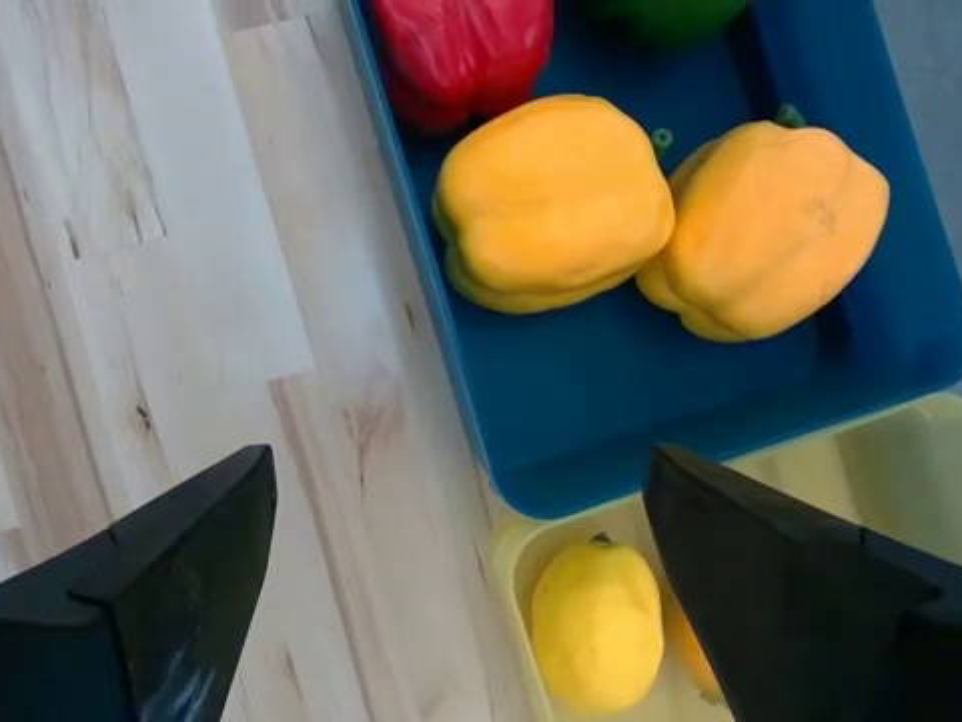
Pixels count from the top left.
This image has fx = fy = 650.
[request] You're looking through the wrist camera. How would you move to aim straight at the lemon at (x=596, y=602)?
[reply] right 2.4 in / down 4.3 in
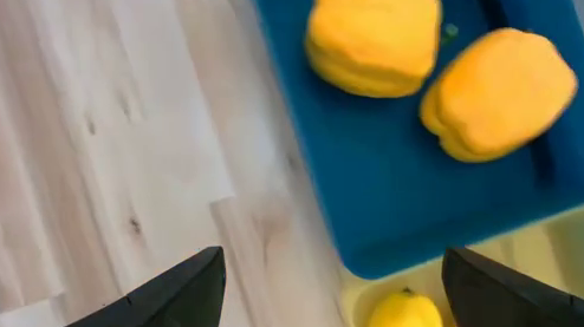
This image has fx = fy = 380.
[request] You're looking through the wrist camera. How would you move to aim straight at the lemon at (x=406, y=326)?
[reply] right 2.2 in / down 4.0 in
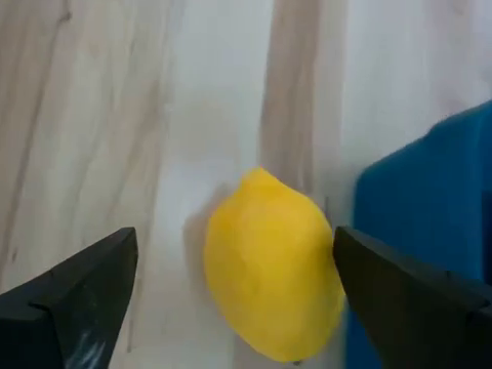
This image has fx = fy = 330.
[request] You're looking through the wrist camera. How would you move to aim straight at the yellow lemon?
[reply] right 0.4 in / down 0.4 in
